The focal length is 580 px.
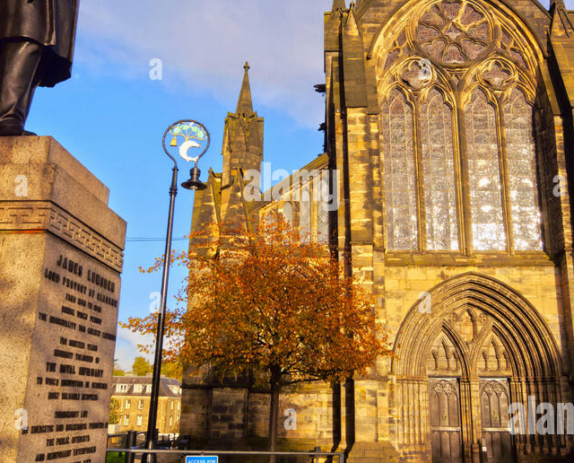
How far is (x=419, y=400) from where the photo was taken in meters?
19.5

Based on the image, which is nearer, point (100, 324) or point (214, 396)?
point (100, 324)

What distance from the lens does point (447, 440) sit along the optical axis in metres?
20.0

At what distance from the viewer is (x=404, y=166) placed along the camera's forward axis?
70.4 ft

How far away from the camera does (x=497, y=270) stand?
20.2 meters

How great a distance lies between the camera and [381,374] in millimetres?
17736

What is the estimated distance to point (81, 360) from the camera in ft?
12.2

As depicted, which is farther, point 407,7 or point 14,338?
point 407,7

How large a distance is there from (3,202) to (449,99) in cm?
2098

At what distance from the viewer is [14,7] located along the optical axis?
3876 millimetres

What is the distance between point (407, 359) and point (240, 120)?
11.0 meters

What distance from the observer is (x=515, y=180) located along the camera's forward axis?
2145 centimetres

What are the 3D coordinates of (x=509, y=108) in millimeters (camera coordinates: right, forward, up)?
(8477, 22124, 4687)

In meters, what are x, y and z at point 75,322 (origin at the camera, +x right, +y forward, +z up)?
(-1.30, 3.62, -0.56)

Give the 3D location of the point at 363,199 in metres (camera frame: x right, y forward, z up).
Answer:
(2.49, 18.93, 1.03)

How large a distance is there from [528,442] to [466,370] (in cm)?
298

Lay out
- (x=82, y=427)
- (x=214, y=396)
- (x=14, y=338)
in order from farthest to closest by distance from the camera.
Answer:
1. (x=214, y=396)
2. (x=82, y=427)
3. (x=14, y=338)

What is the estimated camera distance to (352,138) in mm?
19591

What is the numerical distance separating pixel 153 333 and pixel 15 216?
41.7 ft

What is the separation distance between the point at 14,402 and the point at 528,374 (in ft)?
64.2

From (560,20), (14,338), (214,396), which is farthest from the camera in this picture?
(560,20)

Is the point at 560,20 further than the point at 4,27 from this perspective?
Yes

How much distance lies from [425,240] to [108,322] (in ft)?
57.9
